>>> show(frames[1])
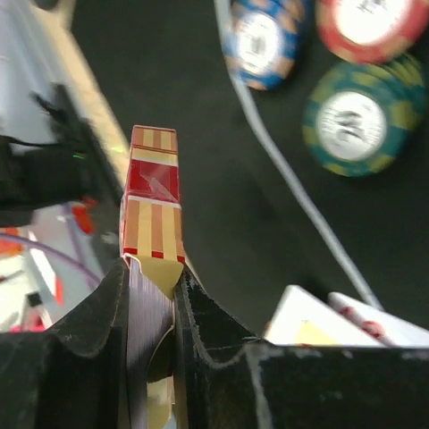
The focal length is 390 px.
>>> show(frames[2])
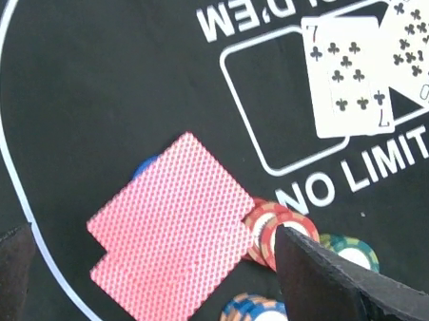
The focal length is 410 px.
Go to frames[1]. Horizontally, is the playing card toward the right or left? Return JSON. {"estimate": "right"}
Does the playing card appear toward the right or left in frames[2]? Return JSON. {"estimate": "right"}
